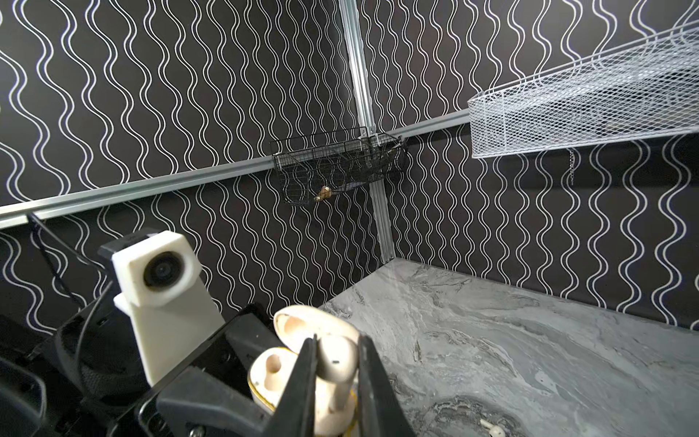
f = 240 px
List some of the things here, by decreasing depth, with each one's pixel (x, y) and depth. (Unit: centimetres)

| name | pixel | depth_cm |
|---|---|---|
| black wire basket | [311, 169] | 71.2 |
| small white object | [169, 323] | 15.0 |
| small white object | [338, 355] | 9.1 |

